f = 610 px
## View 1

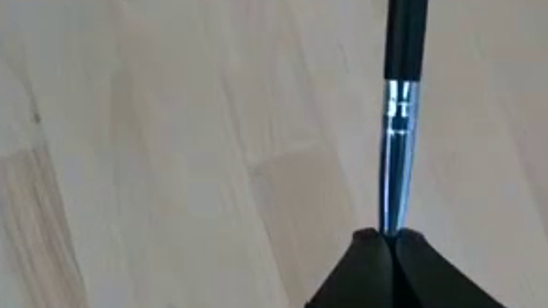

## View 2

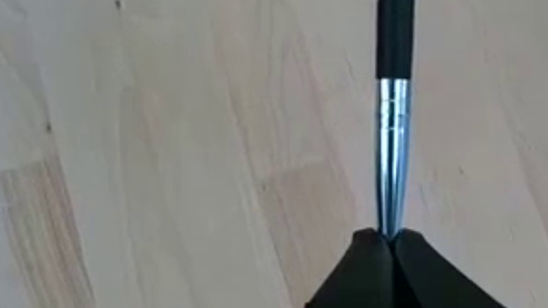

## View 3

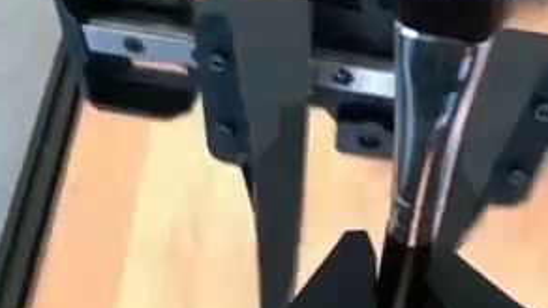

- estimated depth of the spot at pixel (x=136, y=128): 45 centimeters.
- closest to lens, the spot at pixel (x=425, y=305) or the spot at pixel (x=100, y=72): The spot at pixel (x=425, y=305).
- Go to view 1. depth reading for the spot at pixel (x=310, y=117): 32 centimeters.
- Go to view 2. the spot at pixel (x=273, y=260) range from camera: 32 centimeters.
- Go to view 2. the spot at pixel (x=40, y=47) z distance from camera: 34 centimeters.
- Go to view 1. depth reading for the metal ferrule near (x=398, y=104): 10 centimeters.
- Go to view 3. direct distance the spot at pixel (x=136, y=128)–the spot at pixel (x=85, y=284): 12 centimeters.
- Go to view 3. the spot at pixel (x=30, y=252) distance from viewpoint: 40 centimeters.
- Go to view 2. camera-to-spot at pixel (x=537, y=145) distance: 32 centimeters.
